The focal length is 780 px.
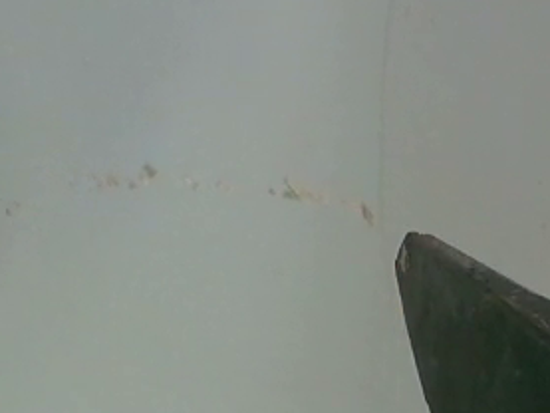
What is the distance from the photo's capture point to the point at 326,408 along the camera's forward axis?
0.376 meters

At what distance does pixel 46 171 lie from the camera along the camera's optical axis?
36.7cm

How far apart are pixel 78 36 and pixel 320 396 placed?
222 millimetres

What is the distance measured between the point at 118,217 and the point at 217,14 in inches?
5.80

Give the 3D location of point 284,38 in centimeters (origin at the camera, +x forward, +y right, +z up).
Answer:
(46.2, 0.5, 10.0)

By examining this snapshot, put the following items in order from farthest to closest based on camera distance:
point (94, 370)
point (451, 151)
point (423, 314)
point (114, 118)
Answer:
point (451, 151)
point (114, 118)
point (94, 370)
point (423, 314)

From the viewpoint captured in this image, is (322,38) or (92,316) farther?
(322,38)

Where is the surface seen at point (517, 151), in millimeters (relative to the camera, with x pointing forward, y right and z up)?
(493, 146, 34)

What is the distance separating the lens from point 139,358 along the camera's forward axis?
0.349 m

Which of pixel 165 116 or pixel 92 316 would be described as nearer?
pixel 92 316

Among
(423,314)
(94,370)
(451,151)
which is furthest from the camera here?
(451,151)

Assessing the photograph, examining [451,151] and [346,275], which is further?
[451,151]

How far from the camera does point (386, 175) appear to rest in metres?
0.446

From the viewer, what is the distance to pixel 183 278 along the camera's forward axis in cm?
37.3

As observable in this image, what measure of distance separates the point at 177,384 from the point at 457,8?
32.4 cm

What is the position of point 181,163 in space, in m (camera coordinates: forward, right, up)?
(0.398, -0.049, 0.022)

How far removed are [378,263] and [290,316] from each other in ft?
0.201

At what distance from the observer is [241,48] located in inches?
17.53

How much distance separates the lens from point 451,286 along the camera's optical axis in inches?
5.07

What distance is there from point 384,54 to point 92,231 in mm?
223

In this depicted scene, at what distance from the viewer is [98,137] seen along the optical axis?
386 millimetres

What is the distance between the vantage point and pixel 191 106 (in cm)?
41.6

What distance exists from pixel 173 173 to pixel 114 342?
9.3 centimetres
